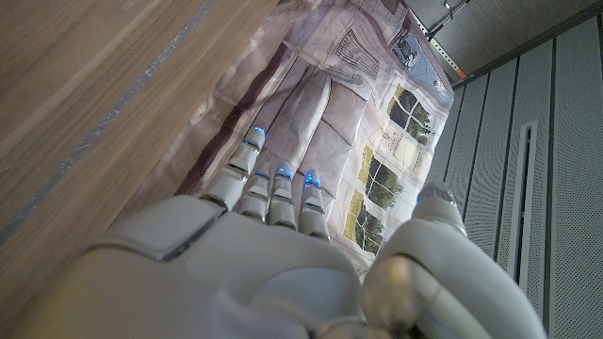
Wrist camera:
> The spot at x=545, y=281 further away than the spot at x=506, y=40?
no
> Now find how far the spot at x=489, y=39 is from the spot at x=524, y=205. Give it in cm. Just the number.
132.1
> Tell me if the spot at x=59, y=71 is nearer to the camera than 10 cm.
no
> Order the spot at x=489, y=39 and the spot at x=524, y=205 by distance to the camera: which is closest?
spot at x=524, y=205
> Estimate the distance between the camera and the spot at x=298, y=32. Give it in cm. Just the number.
74.4
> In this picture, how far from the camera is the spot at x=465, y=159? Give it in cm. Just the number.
156.5
